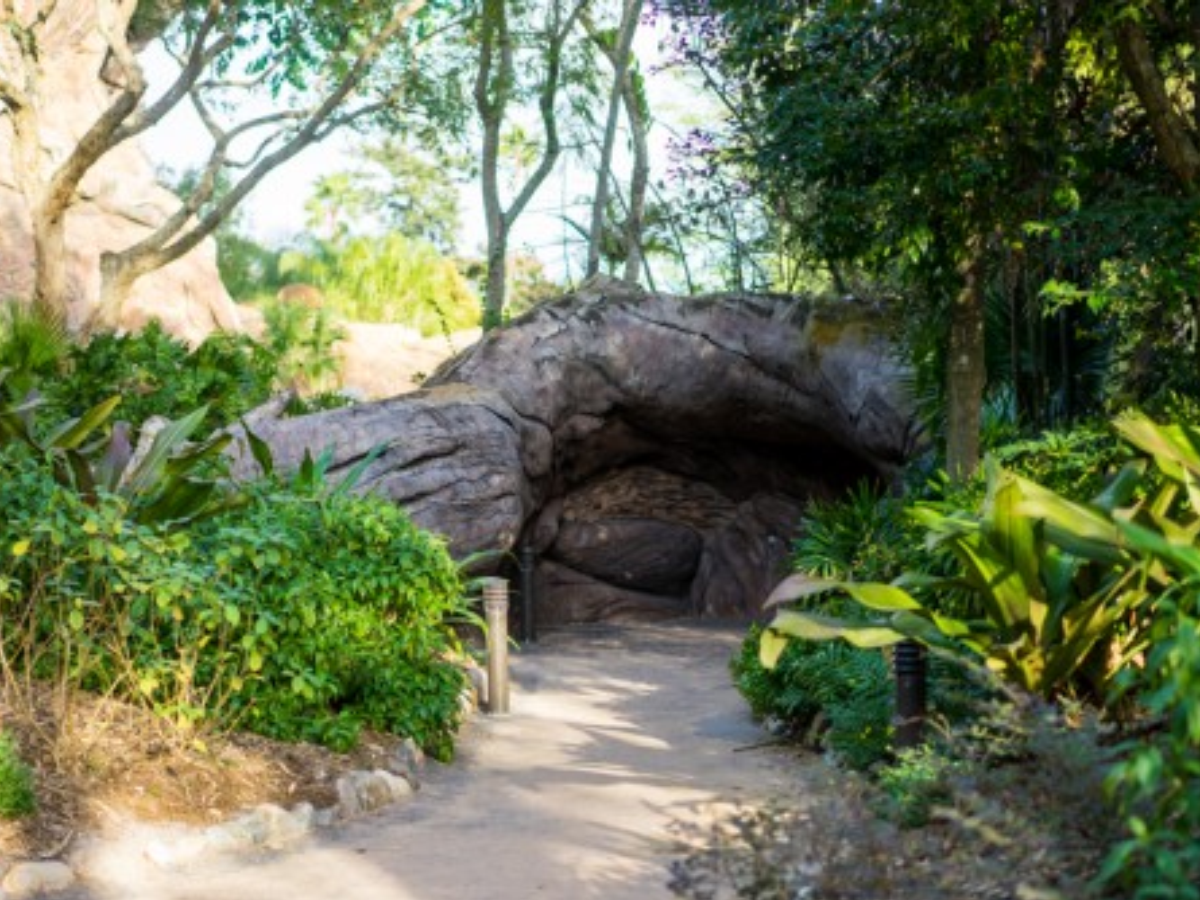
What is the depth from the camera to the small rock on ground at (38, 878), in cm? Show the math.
Edge pixels: (1, 884), (74, 872)
Actual span across the line of sight ≈ 27.4 cm
Span in the image = √((74 − 1)² + (884 − 872)²) = 74 px
Focal length ≈ 1790 px
Distance = focal length × actual span ÷ span in the image = 1790 × 27.4 ÷ 74 = 662.8 cm
